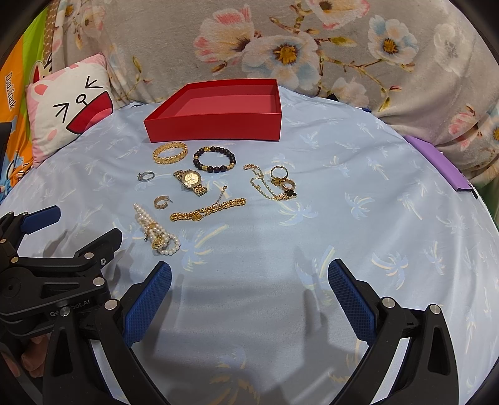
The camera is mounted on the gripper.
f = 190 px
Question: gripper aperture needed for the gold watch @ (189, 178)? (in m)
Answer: 0.023 meters

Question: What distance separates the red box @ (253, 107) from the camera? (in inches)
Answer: 15.5 inches

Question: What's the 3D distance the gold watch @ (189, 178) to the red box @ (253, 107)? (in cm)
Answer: 27.6 centimeters

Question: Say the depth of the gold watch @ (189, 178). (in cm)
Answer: 21.3 centimeters

